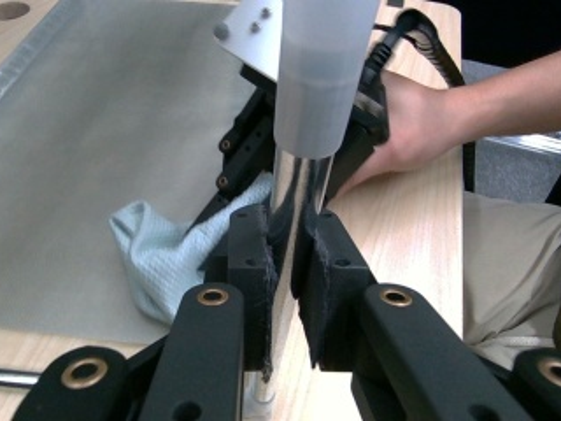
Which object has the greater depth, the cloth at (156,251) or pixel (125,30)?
pixel (125,30)
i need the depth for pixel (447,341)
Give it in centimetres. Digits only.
6
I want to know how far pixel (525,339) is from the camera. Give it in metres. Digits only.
0.33
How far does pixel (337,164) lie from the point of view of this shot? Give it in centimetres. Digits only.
20
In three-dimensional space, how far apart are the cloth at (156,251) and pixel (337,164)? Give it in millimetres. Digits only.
108
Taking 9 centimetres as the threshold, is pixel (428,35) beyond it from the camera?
yep
